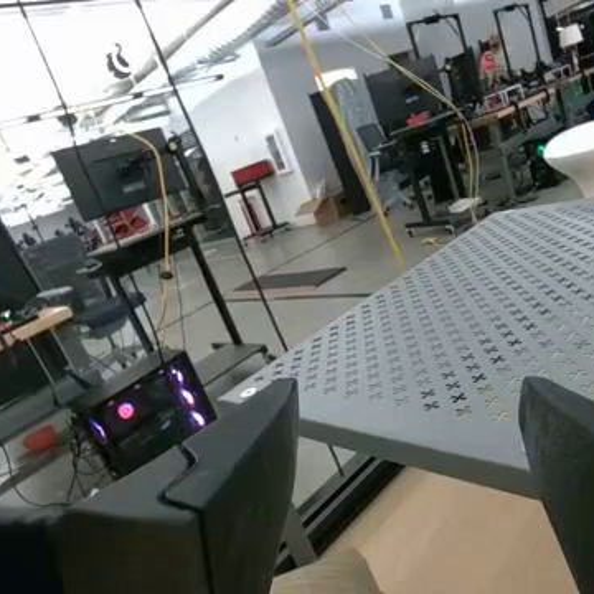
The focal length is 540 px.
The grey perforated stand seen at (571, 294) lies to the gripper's right.
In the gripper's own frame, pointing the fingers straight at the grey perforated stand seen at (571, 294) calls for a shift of 100 millimetres to the right and 35 millimetres down.
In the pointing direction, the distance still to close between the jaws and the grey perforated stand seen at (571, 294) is 166 millimetres.
